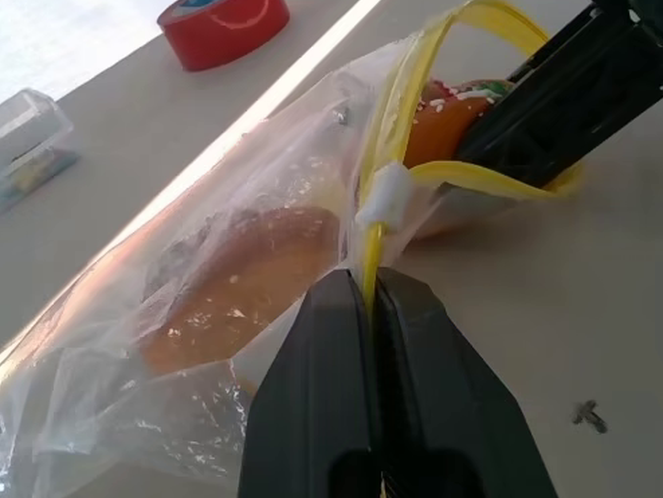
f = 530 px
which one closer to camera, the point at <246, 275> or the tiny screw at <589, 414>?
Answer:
tiny screw at <589, 414>
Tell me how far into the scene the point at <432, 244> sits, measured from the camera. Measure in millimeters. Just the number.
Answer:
188
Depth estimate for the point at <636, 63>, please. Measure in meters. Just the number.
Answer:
0.144
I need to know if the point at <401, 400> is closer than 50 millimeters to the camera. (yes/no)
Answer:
no
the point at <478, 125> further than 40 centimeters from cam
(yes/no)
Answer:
no
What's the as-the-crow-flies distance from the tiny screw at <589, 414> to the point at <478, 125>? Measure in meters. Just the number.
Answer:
0.091
